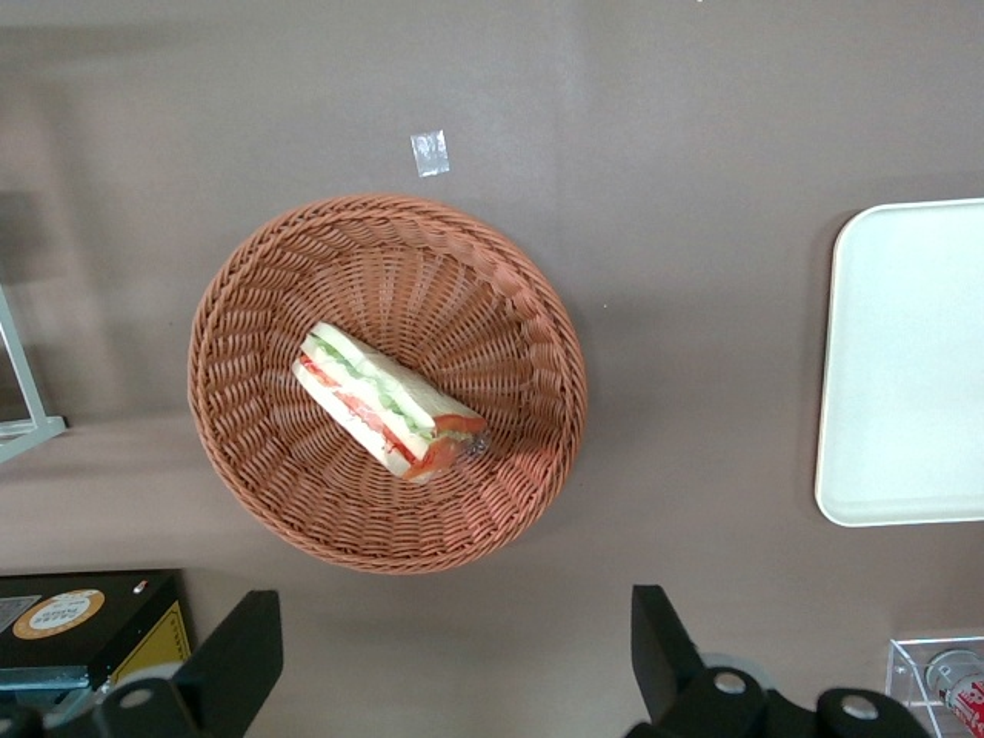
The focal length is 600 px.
In which direction and by how much should the end effector translate sideways to align with the round reddish-brown wicker basket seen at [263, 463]?
a) 7.0 inches to the right
b) 7.0 inches to the left
b) 7.0 inches to the left
Checking: how far is the round reddish-brown wicker basket from my camera right now?
a) 12.1 inches
b) 19.2 inches
b) 19.2 inches
Forward gap along the gripper's pointing direction between gripper tips and the sandwich?
a) 9.3 inches
b) 15.4 inches
a) 9.3 inches
What lateral offset do the fingertips have to make up to be aligned with the sandwich?
a) 2.3 inches to the left
b) 2.3 inches to the right
a) 2.3 inches to the left
